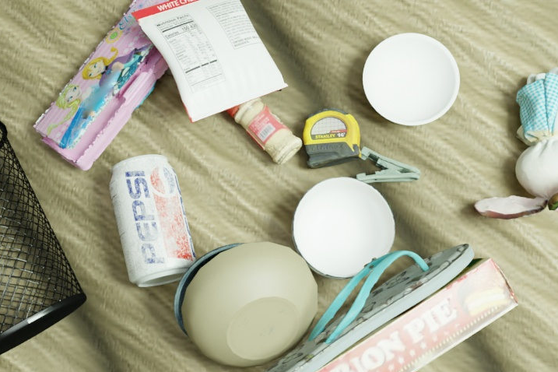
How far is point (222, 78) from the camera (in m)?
0.85
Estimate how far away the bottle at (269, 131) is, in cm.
83.7
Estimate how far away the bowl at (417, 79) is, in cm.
83.8
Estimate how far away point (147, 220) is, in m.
0.77
